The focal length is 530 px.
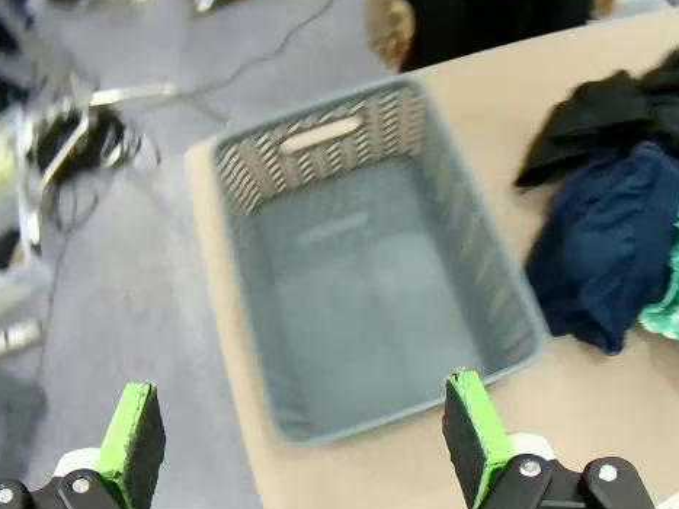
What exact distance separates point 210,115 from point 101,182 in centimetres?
48.2

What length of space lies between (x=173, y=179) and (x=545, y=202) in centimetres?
142.9

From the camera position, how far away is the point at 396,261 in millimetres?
556

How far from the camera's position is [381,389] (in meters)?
0.51

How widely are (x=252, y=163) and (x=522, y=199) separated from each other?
0.988 ft

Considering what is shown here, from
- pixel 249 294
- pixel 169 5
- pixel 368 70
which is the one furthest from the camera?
pixel 169 5

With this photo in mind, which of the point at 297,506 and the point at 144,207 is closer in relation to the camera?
the point at 297,506

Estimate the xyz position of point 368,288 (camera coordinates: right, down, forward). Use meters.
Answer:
(0.030, 0.036, 0.549)

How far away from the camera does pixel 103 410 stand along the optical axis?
57.07 inches

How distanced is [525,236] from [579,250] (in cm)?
10.3

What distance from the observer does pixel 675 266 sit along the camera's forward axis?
0.45 meters

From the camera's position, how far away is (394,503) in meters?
0.46

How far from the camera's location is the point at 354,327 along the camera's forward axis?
21.01 inches

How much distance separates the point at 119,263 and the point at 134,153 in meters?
0.44

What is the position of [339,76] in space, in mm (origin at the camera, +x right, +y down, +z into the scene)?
(1, -637, 1816)

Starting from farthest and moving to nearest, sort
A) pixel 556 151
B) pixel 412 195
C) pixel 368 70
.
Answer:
pixel 368 70 > pixel 412 195 > pixel 556 151

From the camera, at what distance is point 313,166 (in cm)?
58.3

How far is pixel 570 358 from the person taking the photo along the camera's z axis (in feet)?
1.61

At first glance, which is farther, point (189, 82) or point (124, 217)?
point (189, 82)

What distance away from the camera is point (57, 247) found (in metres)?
1.71

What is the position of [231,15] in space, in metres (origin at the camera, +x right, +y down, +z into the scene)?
(-0.457, -1.016, 2.053)

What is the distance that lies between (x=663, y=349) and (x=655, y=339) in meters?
0.01
